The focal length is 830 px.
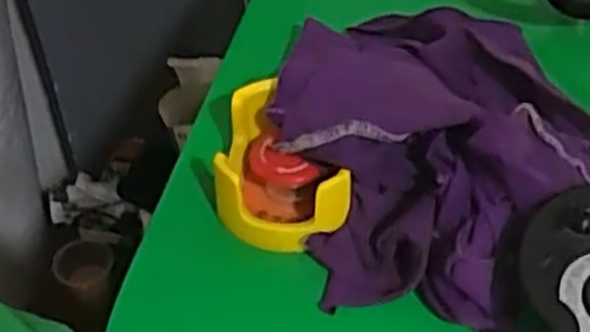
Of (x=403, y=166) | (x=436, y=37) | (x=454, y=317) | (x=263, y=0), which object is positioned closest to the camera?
(x=454, y=317)

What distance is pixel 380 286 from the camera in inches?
14.88

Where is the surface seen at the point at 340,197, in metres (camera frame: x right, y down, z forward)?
(0.021, 0.014, 0.383)

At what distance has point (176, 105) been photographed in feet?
3.688

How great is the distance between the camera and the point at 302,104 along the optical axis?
398 millimetres

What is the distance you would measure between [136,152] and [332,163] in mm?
865

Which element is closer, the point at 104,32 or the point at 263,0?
the point at 263,0

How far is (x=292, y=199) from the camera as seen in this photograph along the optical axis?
414mm

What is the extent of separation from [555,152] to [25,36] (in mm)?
943

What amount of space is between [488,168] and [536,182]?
0.072ft

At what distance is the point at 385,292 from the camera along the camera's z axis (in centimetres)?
37.7

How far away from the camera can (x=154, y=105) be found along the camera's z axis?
1.151 meters

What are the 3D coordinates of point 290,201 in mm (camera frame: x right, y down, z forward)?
(-2, 18, 416)

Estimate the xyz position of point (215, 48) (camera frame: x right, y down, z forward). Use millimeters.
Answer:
(-99, -149, 1059)

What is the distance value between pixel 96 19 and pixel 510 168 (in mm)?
855

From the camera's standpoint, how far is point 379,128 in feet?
1.209

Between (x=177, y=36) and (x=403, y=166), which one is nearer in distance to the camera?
(x=403, y=166)

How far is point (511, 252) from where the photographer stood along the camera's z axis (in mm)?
356

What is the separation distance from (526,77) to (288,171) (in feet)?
0.434

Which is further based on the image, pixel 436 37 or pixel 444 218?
pixel 436 37

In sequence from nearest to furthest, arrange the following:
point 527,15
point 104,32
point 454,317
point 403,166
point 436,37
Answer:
point 454,317 < point 403,166 < point 436,37 < point 527,15 < point 104,32

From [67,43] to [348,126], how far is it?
857 mm

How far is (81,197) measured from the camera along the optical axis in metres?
1.119
